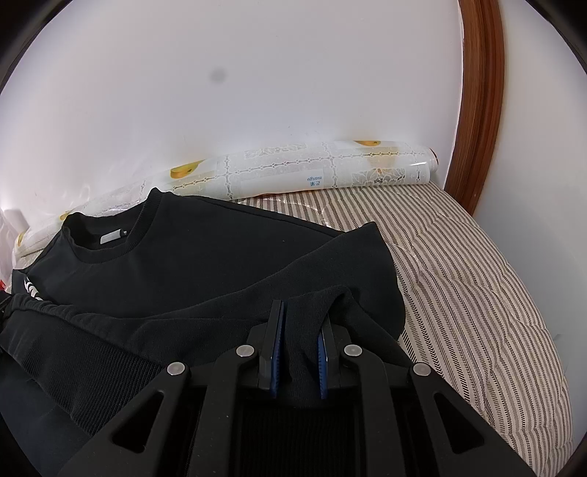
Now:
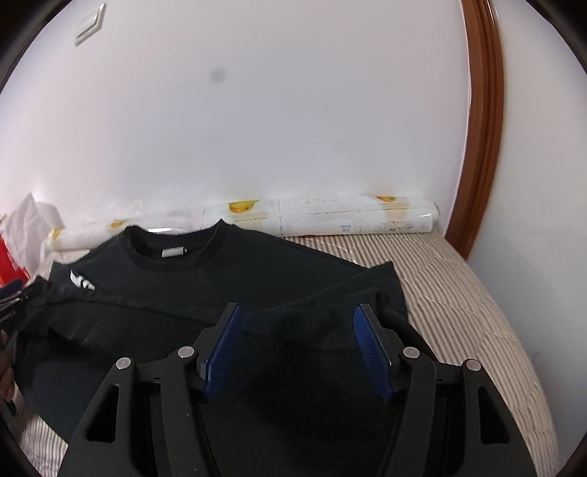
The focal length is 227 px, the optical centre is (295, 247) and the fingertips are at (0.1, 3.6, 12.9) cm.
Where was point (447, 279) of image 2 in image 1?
[455, 243]
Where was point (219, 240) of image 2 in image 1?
[151, 214]
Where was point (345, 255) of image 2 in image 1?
[314, 216]
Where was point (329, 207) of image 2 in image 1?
[291, 157]
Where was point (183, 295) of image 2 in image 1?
[113, 287]
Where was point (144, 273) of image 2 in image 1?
[83, 266]
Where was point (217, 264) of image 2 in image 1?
[150, 243]
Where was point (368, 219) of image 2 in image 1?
[344, 168]
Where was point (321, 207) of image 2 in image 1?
[281, 158]
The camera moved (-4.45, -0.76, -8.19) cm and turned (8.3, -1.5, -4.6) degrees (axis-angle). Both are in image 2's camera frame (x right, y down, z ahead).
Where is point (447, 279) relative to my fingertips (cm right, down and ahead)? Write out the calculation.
Same point in image 1: (455, 243)
Lens distortion: too large to triangulate
Depth by eye ≈ 27.0 cm
Right of the camera ≈ 21.7 cm
Down from the camera ≈ 4.6 cm
From the fingertips = (right, down, depth) - fingertips = (21.7, 4.6, 27.0) - (0.1, 3.6, 12.9) = (21.6, 1.0, 14.1) cm
Between the fingers? no
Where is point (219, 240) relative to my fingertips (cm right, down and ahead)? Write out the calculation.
Same point in image 1: (151, 214)
Lens distortion: too large to triangulate
Depth by eye ≈ 29.4 cm
Right of the camera ≈ -10.2 cm
Down from the camera ≈ -0.9 cm
From the fingertips = (right, down, depth) - fingertips = (-10.2, -0.9, 29.4) - (0.1, 3.6, 12.9) = (-10.3, -4.5, 16.5) cm
Between the fingers? no
